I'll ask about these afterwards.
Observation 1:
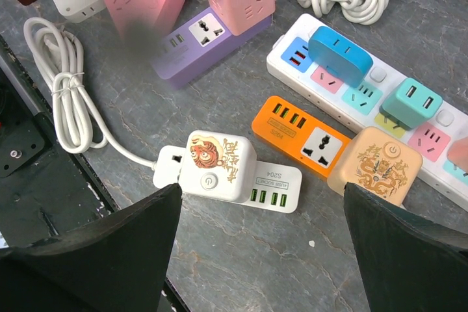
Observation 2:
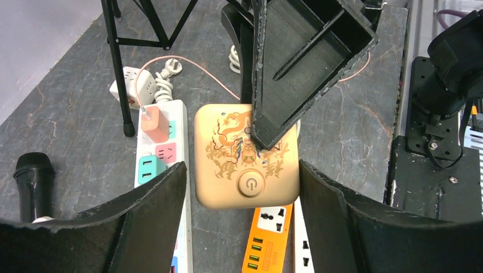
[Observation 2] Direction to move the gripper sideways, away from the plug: right.
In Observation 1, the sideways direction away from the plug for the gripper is left.
